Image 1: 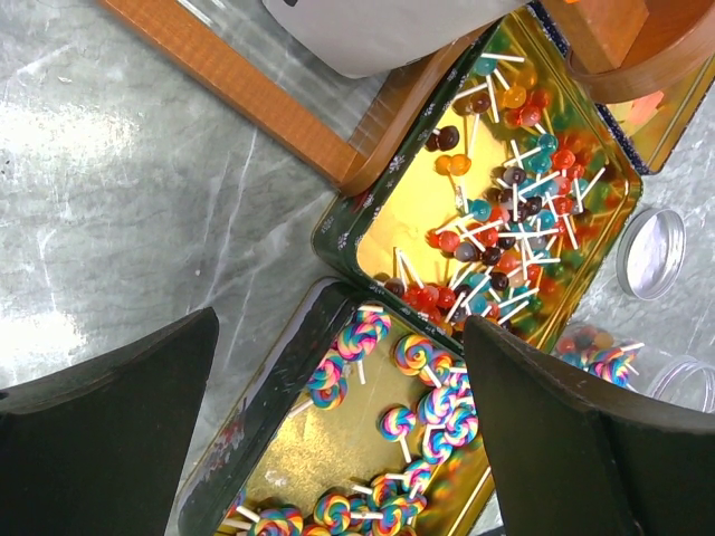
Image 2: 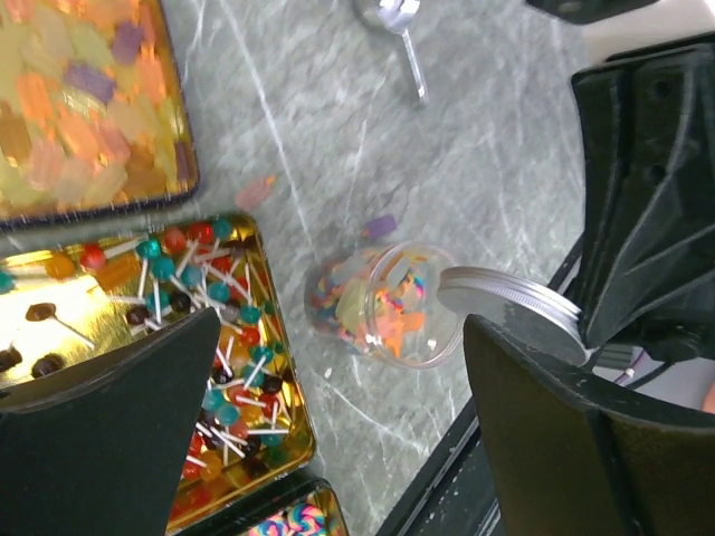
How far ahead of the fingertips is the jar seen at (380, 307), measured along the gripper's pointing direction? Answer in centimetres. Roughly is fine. 9
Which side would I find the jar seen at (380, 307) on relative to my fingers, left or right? right
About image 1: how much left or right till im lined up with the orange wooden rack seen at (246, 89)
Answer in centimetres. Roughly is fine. 5 to the left
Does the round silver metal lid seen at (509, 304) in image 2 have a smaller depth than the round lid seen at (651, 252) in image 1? yes
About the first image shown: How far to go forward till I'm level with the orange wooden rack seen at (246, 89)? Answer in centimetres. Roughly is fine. 11
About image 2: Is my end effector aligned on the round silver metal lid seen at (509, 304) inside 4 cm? no
